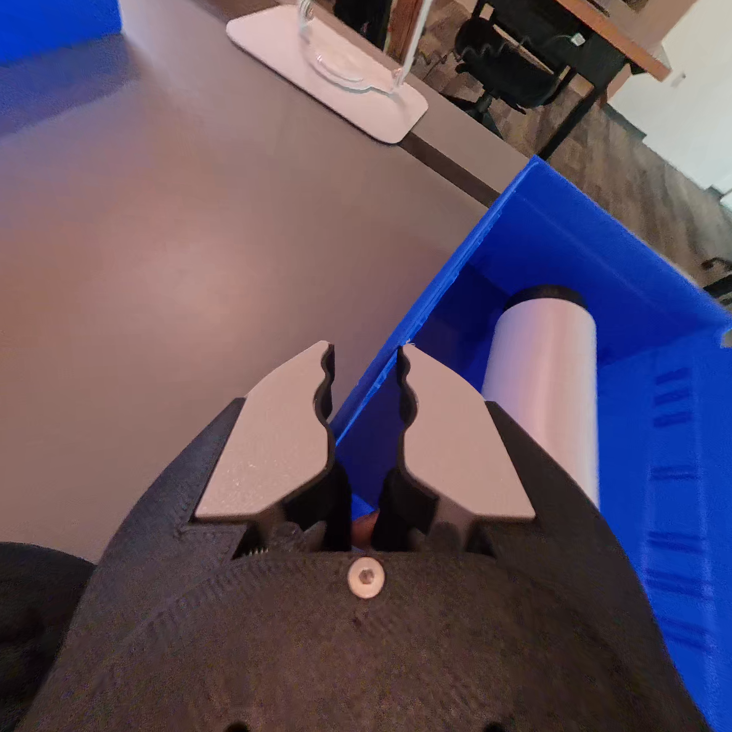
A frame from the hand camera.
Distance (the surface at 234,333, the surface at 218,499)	6.3 inches
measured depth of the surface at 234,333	8.1 inches
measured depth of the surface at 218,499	2.6 inches
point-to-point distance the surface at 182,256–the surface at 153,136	4.8 inches
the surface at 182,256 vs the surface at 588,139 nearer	The surface at 182,256
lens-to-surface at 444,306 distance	11.2 inches
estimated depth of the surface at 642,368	10.8 inches
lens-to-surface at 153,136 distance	9.8 inches
